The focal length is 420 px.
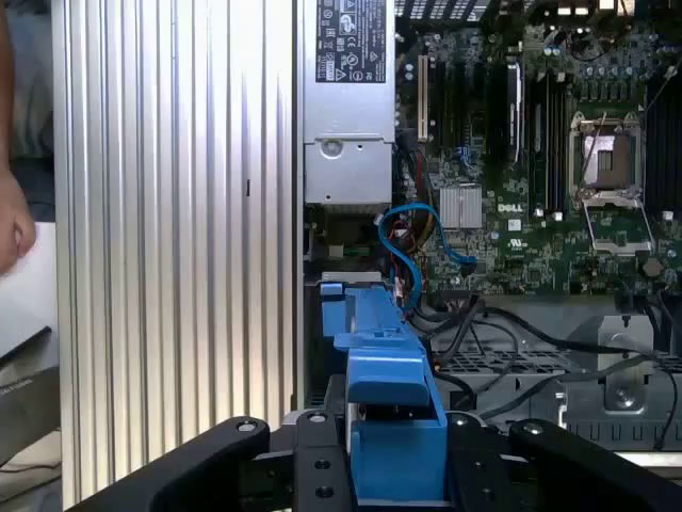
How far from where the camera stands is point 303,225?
0.310 meters

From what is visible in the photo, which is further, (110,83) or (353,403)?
(110,83)

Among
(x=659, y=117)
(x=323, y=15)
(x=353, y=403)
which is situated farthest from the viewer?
(x=659, y=117)

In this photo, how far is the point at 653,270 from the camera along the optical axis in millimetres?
443

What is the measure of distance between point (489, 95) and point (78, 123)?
44.8cm

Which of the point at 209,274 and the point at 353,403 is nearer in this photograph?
the point at 353,403

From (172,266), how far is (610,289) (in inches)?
18.71

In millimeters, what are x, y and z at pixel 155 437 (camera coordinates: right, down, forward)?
(-207, 196, 467)

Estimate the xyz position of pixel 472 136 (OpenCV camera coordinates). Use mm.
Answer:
(139, -133, 443)

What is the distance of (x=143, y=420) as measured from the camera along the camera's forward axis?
46.9cm

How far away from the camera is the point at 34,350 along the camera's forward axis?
0.552 m

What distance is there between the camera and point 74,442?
0.471m

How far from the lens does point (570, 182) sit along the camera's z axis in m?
0.444

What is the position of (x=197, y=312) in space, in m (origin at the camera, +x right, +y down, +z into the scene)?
(-0.158, 0.056, 0.469)

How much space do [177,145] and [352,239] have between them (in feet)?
0.730

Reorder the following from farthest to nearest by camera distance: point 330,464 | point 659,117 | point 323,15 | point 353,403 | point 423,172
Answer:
point 659,117 → point 423,172 → point 323,15 → point 353,403 → point 330,464

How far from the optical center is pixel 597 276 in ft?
1.466

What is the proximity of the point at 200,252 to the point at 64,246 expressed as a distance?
0.503 feet

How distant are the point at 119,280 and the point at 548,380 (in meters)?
0.438

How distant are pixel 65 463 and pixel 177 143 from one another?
382 millimetres

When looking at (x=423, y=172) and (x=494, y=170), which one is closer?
(x=423, y=172)

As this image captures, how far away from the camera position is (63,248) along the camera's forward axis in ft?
1.529

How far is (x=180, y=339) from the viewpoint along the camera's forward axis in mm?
470
